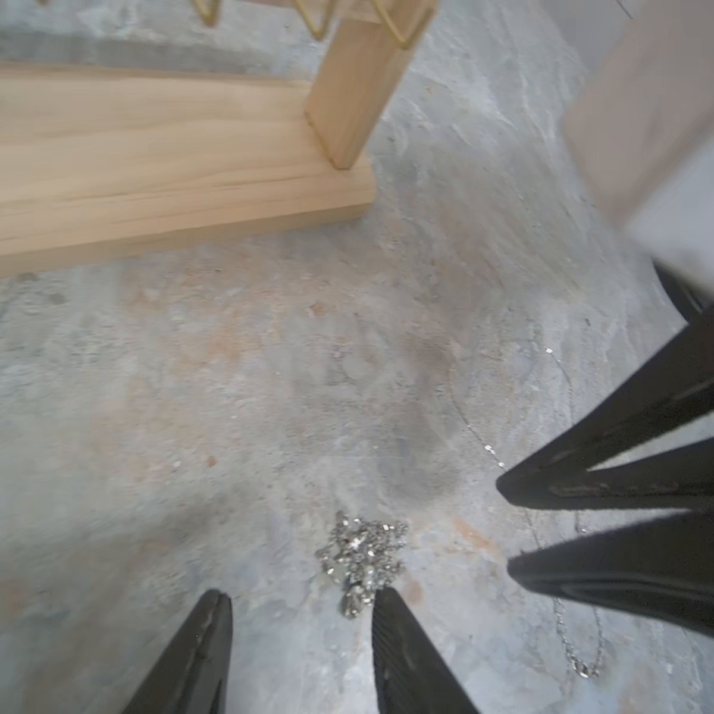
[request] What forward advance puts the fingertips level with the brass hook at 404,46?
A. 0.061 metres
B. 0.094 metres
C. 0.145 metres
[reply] C
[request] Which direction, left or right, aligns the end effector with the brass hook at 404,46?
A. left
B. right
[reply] B
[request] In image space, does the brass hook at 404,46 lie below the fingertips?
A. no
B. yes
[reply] A
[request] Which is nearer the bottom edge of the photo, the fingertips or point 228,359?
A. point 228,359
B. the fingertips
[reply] B
